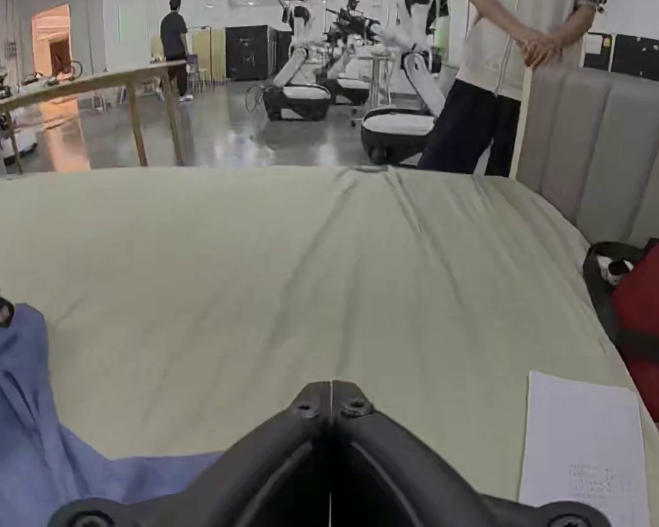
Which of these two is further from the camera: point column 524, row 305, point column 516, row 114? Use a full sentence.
Between point column 516, row 114 and point column 524, row 305, the one that lies farther from the camera is point column 516, row 114.
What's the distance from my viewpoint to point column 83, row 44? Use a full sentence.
The camera is separated from point column 83, row 44 by 4.62 m.
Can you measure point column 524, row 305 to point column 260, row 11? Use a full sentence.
Taking depth into account, point column 524, row 305 and point column 260, row 11 are 7.77 m apart.
